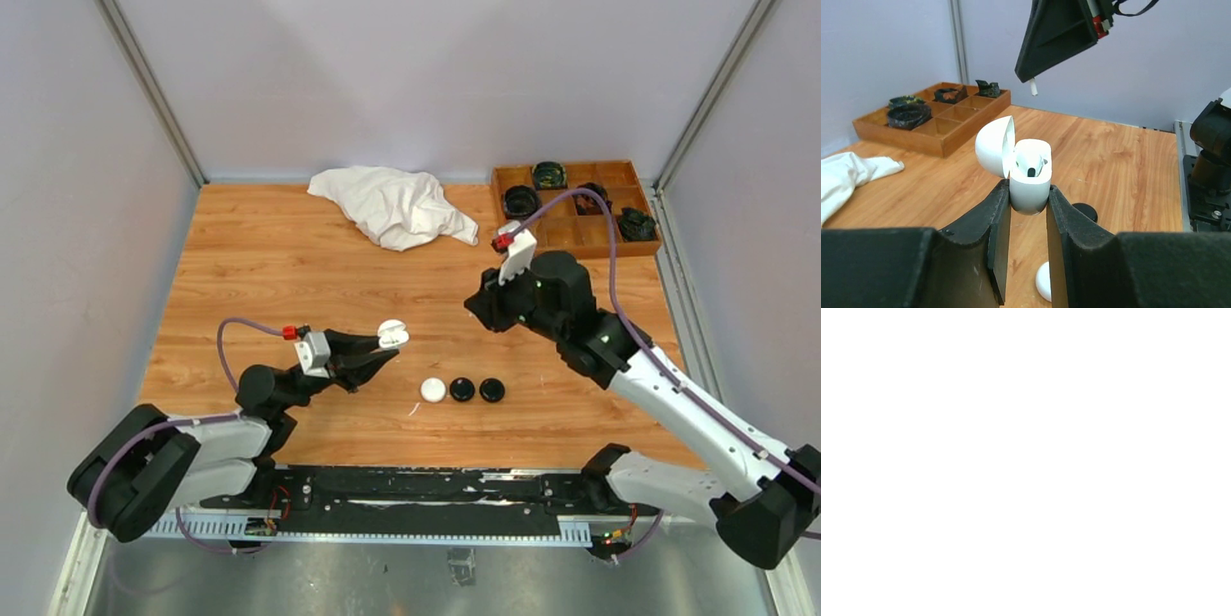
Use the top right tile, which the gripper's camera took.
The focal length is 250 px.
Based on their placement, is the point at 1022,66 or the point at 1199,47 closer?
the point at 1022,66

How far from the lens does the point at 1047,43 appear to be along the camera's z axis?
238 millimetres

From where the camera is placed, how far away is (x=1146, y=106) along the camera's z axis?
734mm

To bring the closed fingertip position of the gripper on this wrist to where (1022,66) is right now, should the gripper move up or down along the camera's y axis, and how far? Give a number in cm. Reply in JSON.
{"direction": "up", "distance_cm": 10.6}

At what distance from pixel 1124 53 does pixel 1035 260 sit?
2.005 feet

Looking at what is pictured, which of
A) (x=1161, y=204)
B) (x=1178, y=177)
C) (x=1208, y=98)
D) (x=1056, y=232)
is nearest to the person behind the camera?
(x=1056, y=232)

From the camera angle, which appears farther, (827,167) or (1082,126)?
(1082,126)

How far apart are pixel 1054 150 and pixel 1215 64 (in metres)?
0.465

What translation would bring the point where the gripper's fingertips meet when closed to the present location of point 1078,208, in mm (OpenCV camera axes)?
(76, 62, 239)

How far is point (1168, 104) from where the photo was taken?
707mm

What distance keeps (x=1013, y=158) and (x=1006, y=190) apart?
17 millimetres

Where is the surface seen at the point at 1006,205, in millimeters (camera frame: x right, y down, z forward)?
(-11, 22, 112)

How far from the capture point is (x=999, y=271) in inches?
3.75

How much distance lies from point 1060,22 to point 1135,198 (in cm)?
32.4

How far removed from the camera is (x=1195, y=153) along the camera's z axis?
0.566 m

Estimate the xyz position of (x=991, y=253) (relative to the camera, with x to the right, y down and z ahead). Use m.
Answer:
(-0.012, 0.030, 0.078)

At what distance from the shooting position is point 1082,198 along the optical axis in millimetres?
436

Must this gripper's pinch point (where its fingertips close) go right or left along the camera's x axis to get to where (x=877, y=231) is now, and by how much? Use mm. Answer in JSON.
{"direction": "left", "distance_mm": 20}

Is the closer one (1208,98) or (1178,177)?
(1178,177)

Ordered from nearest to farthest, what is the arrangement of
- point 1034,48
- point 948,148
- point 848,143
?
point 1034,48 < point 948,148 < point 848,143

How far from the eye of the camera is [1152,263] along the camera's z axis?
0.031 m

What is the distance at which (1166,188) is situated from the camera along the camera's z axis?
1.501 feet

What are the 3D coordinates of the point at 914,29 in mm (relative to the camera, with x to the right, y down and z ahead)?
(-331, -363, 708)

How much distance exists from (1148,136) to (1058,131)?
228 millimetres

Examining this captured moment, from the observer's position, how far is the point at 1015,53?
2.689ft

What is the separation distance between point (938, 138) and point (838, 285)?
520 millimetres

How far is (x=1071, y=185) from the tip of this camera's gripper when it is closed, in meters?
0.328
